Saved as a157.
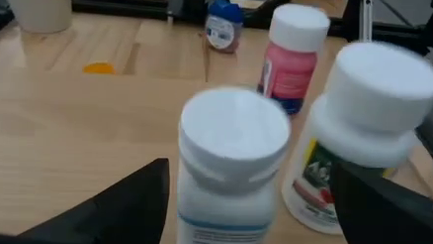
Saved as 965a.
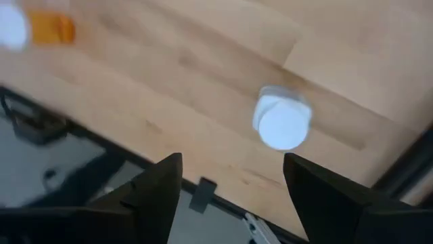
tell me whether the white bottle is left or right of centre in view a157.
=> Right
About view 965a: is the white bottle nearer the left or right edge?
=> Right
